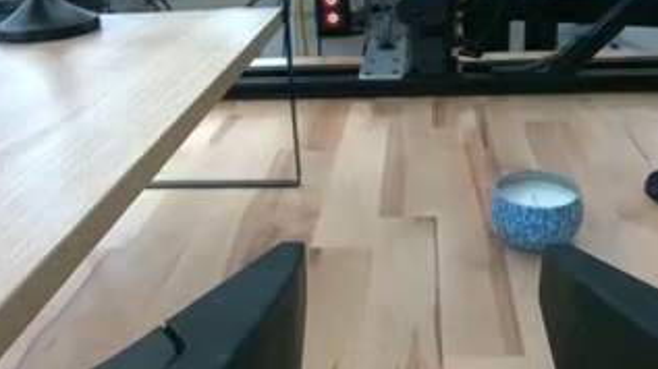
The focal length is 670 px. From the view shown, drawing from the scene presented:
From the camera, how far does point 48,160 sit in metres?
0.275

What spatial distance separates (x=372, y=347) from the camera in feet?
1.334

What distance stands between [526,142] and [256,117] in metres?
0.308

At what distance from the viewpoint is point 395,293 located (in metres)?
0.458

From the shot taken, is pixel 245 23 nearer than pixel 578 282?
No

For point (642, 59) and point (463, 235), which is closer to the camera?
point (463, 235)

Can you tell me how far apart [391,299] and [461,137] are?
28.8cm

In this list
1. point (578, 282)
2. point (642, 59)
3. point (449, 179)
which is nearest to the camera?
point (578, 282)

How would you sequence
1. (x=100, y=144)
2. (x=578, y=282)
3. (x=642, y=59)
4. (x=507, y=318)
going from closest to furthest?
(x=578, y=282) < (x=100, y=144) < (x=507, y=318) < (x=642, y=59)

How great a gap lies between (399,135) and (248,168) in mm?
164

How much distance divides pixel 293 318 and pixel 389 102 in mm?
729

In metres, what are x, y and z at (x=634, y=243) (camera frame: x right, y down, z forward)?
(0.230, 0.044, 0.495)

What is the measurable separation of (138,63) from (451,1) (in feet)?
1.347

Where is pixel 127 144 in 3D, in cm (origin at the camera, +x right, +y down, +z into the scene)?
(-8.4, -1.7, 28.5)

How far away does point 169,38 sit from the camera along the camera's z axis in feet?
1.485

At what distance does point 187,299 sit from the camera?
46.3 centimetres

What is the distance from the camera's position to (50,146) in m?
0.288

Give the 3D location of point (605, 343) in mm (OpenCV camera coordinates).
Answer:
(34, 20, 82)

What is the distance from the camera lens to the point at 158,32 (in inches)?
18.38

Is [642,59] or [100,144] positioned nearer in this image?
[100,144]

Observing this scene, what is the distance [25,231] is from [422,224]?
1.171 feet

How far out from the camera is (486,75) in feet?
2.691

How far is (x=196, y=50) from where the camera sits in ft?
1.374
